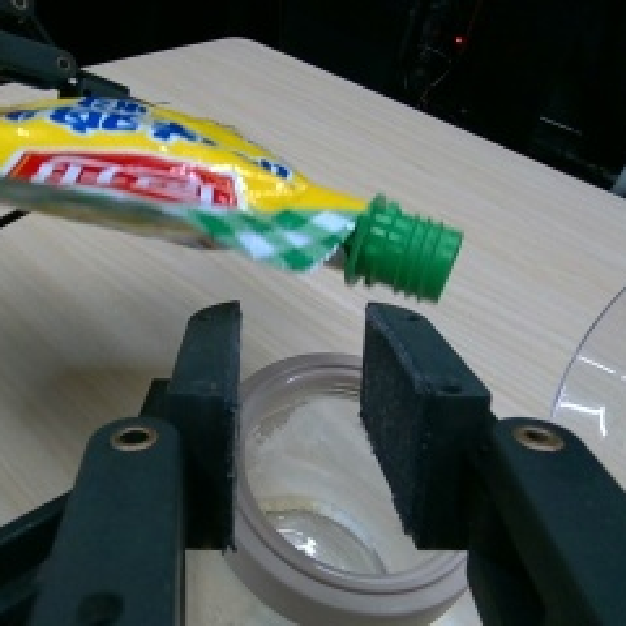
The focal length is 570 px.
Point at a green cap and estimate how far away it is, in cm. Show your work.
Position in the image: (400, 246)
Edges: (352, 234), (448, 275)
Size in pixels = √((448 - 352)² + (275 - 234)²) = 104 px
Physical size ≈ 2.0 cm
Depth = focal length × physical size / size in pixels = 570 × 2.0 / 104 = 11.0 cm
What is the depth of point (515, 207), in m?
0.464
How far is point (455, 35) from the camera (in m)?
1.917
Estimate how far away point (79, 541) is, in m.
0.054
